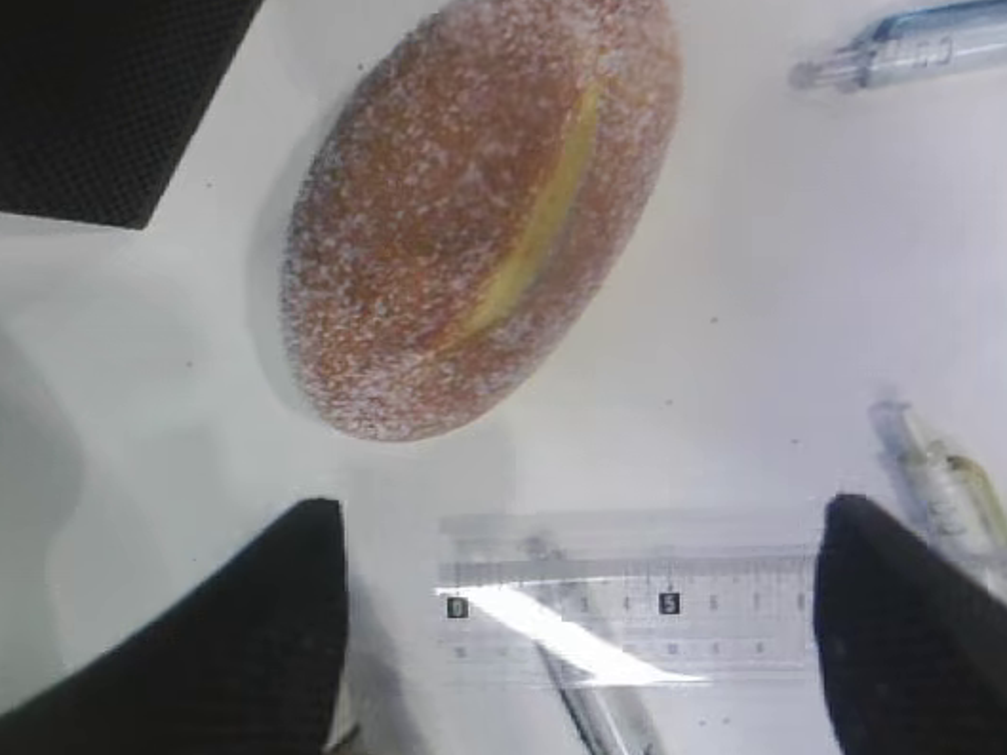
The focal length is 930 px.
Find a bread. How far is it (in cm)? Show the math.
Location: (482, 175)
Edges: (343, 111), (606, 272)
Span in pixels = √((606 - 343)² + (272 - 111)²) = 308 px
Real span ≈ 5.8 cm
Depth = focal length × real span / span in pixels = 930 × 5.8 / 308 = 17.5 cm
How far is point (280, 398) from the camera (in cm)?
23.6
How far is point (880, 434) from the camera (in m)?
0.22
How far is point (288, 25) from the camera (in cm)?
23.4
